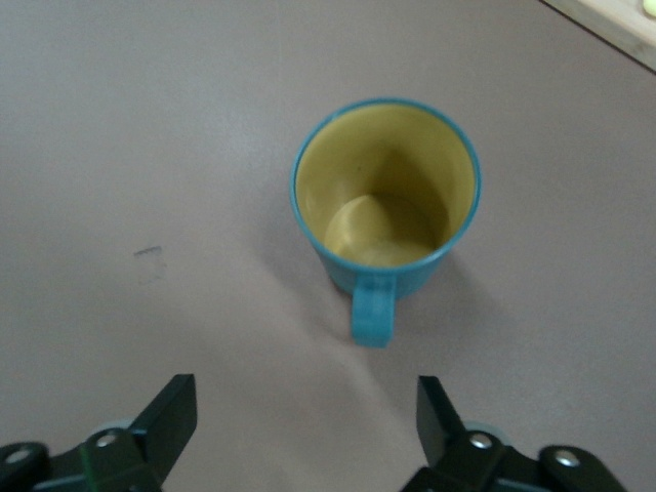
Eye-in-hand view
Operator: Should the TCP slide left or right to align with the cup?
Robot: Right
Operator: Forward distance along the approach axis, fingertips to the cup? Measure in centimetres.
Robot: About 9.6 centimetres
Operator: From the camera's perspective on the wrist, up or down to point at the cup?
Robot: Up
